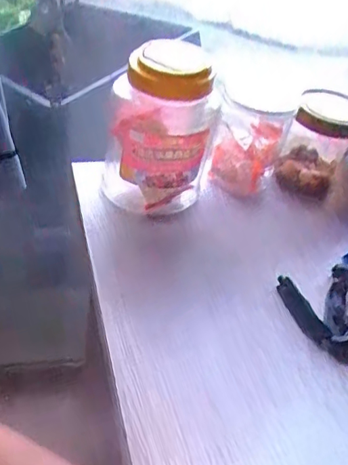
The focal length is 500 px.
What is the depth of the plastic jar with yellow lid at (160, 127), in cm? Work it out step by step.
Edge pixels: (173, 39), (151, 214)
Actual size ~ 19.1 cm
Size in the image = sqrt((173 - 151)**2 + (214 - 39)**2) = 176 px
Depth = focal length * actual size / size in the image = 500 * 19.1 / 176 = 54.3 cm
